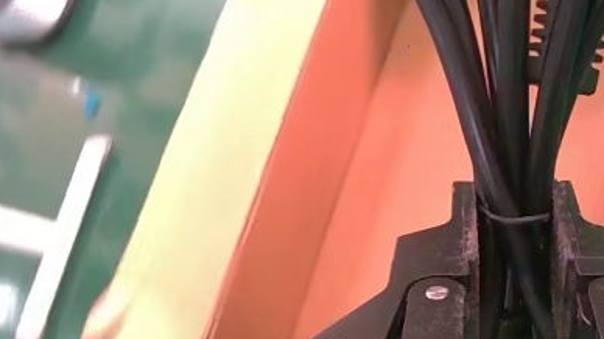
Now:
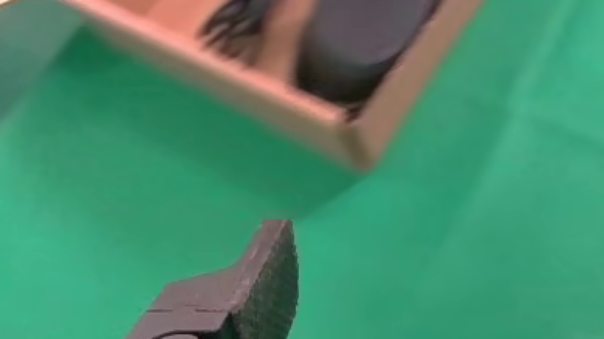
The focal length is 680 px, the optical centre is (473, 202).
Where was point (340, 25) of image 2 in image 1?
out of view
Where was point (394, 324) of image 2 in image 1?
out of view
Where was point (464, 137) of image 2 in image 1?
out of view
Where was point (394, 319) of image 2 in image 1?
out of view
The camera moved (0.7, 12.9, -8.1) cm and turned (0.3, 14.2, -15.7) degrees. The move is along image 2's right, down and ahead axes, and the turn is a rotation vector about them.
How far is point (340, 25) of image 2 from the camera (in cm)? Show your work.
Same point in image 1: out of view, so can't triangulate
Estimated depth ≈ 31.9 cm
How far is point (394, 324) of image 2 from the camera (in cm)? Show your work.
Same point in image 1: out of view, so can't triangulate
Estimated depth ≈ 31.6 cm
